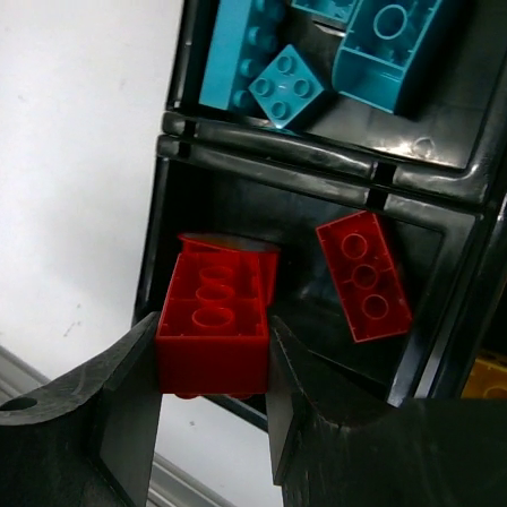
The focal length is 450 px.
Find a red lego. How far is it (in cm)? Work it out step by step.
Location: (361, 265)
Edge pixels: (344, 217), (386, 337)
Apparent size = √((386 - 344)² + (337 - 217)²) = 127 px
Physical size ≈ 6.3 cm
Depth = focal length · physical size / apparent size = 450 · 6.3 / 127 = 22.3 cm
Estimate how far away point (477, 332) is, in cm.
15.0
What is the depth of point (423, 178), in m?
0.15
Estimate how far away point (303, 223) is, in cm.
25.9
